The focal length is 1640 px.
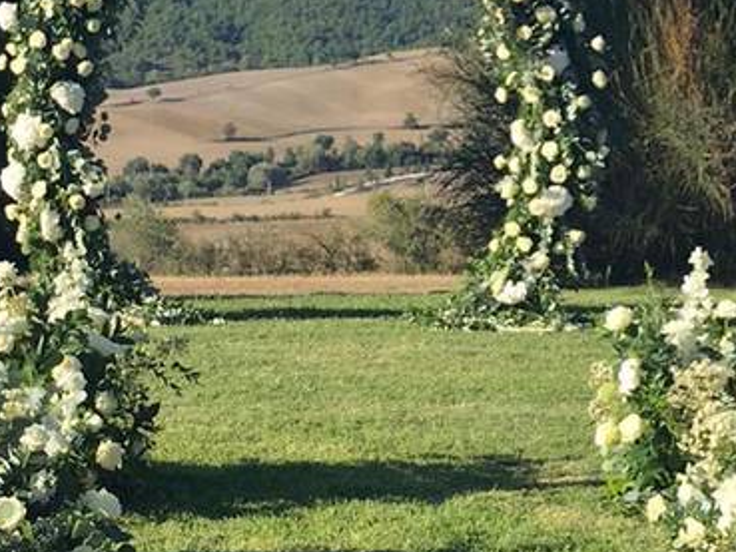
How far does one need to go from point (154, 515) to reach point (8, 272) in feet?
3.07

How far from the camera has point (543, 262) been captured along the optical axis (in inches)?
375

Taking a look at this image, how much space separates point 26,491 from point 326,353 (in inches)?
188

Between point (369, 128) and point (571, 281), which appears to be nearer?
point (571, 281)

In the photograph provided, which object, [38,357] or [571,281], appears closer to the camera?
[38,357]

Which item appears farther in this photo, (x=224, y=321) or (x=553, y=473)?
(x=224, y=321)

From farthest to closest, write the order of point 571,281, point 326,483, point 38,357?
1. point 571,281
2. point 326,483
3. point 38,357

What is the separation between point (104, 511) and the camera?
3.94 meters

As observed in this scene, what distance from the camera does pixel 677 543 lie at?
430cm

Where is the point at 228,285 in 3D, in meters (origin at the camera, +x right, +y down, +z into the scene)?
(-1.04, 0.07, 12.18)

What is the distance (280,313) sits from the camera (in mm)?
10241

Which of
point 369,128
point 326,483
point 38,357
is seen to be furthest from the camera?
point 369,128

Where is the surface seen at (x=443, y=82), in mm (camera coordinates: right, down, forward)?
(616, -1576, 13344)

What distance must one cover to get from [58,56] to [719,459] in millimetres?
5503

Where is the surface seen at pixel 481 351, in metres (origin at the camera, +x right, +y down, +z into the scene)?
(0.60, 0.40, 8.64)

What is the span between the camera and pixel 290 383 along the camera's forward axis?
301 inches

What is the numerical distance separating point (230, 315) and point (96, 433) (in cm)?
526

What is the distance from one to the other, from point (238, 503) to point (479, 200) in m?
7.97

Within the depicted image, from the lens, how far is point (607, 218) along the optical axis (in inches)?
493

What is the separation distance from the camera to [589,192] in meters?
9.66

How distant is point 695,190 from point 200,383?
5775 millimetres

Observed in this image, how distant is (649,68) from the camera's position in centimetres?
1255

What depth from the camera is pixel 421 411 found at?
23.1ft
